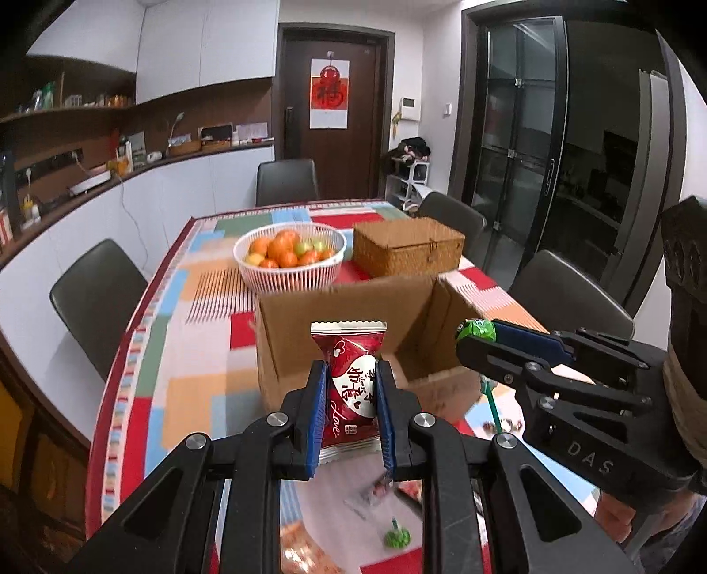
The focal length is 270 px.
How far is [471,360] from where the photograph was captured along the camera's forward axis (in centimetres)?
13.5

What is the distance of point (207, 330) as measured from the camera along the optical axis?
1.455ft

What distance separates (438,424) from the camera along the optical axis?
7.7cm

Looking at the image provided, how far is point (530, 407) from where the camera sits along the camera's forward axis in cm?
8.5

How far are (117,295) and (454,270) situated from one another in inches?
38.67

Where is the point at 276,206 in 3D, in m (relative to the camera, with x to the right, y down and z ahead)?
(-0.306, -0.388, 1.050)

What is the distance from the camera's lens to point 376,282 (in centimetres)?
31.8

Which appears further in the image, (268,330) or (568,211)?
(568,211)

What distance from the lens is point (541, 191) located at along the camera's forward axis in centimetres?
112.2

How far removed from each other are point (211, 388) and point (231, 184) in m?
1.692

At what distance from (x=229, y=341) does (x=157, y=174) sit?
1.745 meters

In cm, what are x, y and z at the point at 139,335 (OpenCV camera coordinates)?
(-40.3, 6.7, 40.3)

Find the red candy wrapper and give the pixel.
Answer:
(351, 391)

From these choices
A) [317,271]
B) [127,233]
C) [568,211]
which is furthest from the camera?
[568,211]

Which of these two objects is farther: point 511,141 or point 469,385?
point 511,141

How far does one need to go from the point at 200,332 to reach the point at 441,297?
16.04 inches

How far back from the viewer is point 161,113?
129.9cm

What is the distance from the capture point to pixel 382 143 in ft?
6.646
